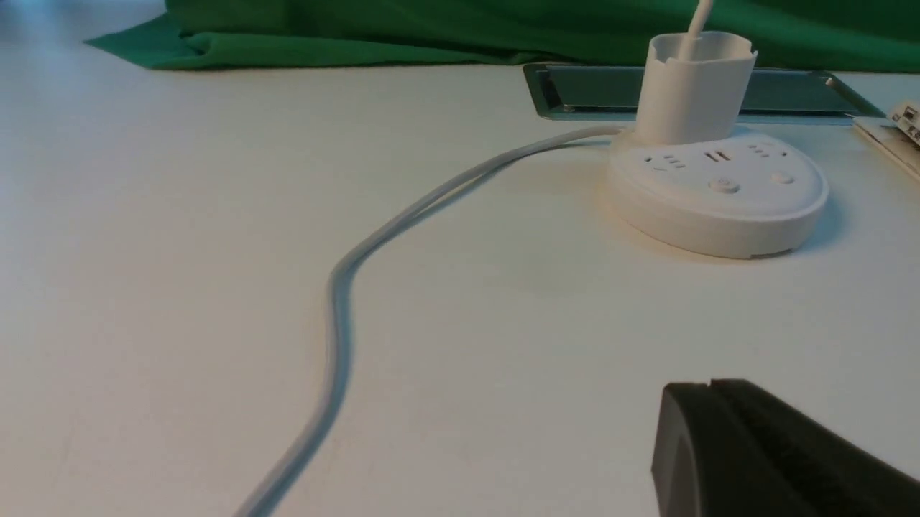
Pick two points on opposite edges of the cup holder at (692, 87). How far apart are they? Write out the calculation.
Actual size ≈ 6.6 cm
Edge pixels: (645, 66), (747, 87)
Apparent size = √((747 - 645)² + (87 - 66)²) = 104 px
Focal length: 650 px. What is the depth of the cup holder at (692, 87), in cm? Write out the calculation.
Depth = focal length × actual size / apparent size = 650 × 6.6 / 104 = 41.2 cm
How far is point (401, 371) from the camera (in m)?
0.309
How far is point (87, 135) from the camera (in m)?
0.485
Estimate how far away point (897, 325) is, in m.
0.347
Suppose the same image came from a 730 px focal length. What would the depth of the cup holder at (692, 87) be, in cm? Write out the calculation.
Depth = focal length × actual size / apparent size = 730 × 6.6 / 104 = 46.3 cm
